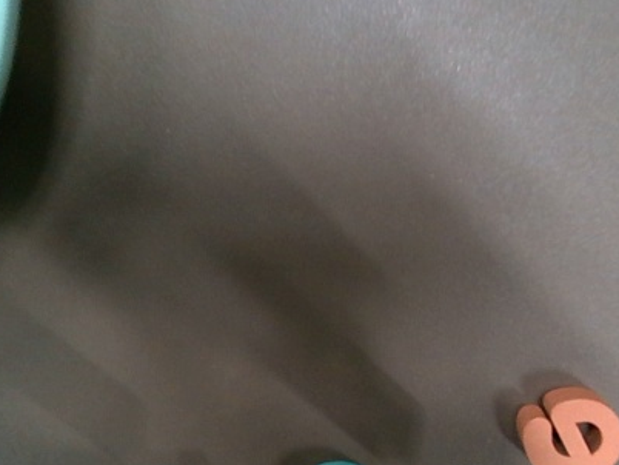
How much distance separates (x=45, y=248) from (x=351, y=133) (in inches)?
3.22

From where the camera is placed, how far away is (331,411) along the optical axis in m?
0.158

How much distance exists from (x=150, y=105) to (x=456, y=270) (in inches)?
3.30

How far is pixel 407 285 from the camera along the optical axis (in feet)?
0.490

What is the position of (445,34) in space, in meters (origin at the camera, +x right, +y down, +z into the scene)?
(0.031, -0.045, 0.136)

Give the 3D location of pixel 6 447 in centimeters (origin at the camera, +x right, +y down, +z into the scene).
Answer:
(-8.4, 6.0, 16.8)

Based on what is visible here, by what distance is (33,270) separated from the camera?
15.5cm

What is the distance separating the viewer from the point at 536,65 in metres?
0.136

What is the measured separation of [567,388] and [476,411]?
2.5 centimetres

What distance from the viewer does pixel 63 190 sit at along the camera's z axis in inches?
5.92

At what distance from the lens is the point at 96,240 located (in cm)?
15.3

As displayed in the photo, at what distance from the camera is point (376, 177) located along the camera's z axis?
0.473ft

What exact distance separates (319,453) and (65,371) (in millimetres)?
72

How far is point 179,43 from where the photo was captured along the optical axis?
0.464ft

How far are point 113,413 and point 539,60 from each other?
0.463 feet

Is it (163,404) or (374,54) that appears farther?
(163,404)

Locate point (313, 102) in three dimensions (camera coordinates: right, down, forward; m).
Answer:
(0.001, -0.030, 0.142)

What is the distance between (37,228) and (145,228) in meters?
0.027

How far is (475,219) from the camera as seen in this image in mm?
144
